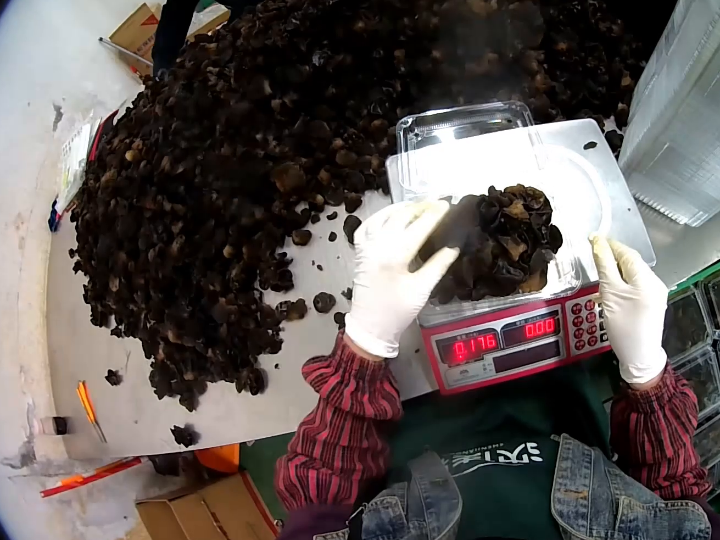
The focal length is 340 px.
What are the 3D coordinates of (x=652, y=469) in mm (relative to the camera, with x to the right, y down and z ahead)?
(277, 213, 198)

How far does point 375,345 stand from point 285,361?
0.921 ft

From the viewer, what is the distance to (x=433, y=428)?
1.529 feet

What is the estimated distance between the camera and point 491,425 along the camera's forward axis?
437mm

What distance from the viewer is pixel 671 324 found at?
410 mm

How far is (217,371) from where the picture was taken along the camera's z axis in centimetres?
51.7

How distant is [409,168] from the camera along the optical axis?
1.296ft

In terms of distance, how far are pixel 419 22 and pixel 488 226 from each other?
0.349m

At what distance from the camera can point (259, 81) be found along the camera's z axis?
50.2 cm

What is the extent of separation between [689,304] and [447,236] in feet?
1.784

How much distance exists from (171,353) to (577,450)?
0.656 meters

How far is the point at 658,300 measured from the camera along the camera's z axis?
7.94 inches

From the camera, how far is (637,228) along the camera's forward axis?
0.968 ft

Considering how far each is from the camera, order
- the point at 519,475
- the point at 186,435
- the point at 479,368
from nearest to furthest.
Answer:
1. the point at 519,475
2. the point at 479,368
3. the point at 186,435

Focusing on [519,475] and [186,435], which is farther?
[186,435]

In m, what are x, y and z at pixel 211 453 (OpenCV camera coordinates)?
(-0.818, 0.891, 1.417)

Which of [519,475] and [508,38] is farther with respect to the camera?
[508,38]

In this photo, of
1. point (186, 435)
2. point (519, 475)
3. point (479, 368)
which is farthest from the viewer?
point (186, 435)

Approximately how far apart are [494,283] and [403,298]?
0.324 feet

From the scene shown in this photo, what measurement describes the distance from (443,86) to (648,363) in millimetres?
485

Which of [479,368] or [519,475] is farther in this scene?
[479,368]

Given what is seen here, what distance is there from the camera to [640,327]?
0.203 metres

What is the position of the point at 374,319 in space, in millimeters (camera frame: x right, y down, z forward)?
(12, 41, 283)
